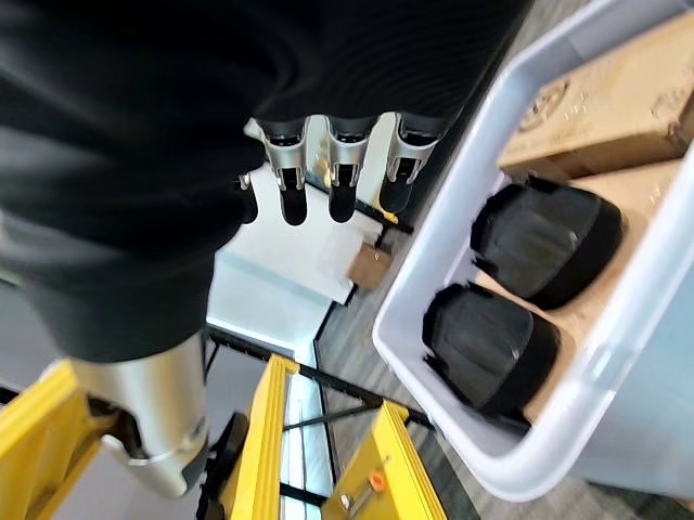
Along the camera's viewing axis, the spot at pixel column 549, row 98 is 0.441 meters out.
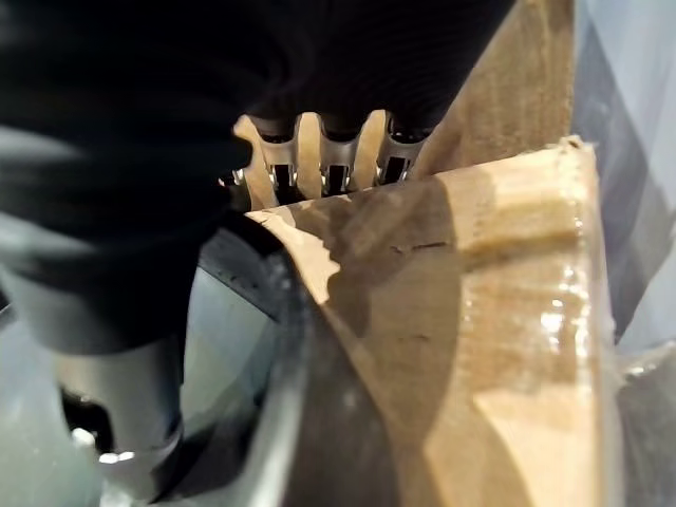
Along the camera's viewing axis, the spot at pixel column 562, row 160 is 0.099 meters out.
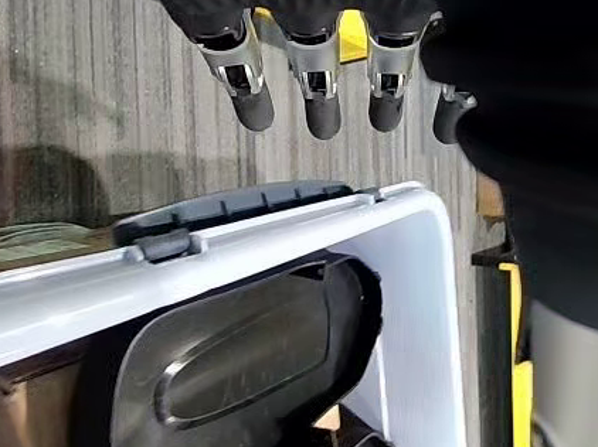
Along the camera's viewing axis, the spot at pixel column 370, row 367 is 0.427 meters out.
